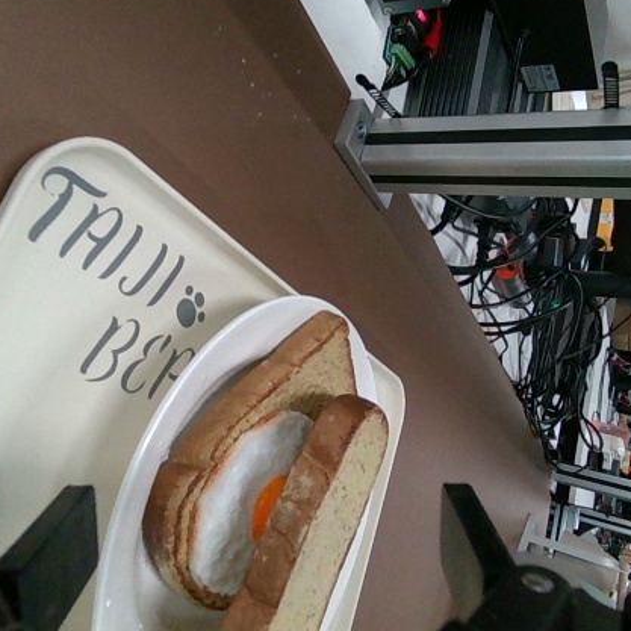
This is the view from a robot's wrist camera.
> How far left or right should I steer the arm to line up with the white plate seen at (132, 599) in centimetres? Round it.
left: 7
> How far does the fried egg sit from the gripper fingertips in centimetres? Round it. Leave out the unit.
12
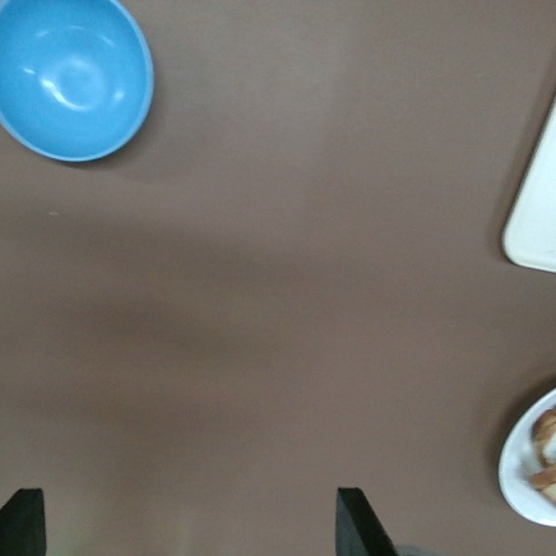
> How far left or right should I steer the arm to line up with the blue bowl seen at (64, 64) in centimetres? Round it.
left: 13
